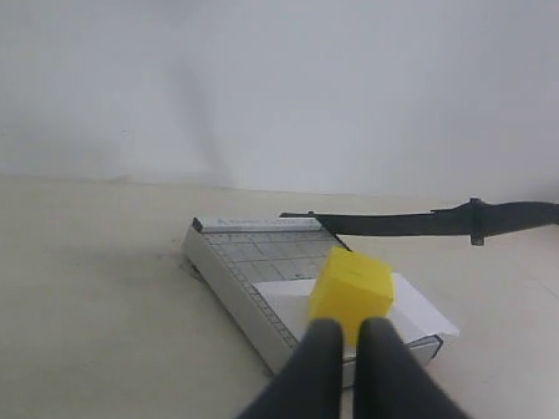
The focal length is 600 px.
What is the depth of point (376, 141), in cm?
91.7
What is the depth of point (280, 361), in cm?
50.8
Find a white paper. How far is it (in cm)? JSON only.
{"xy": [416, 318], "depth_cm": 62.7}
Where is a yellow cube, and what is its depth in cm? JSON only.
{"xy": [352, 292], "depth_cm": 52.0}
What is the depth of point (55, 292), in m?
0.510
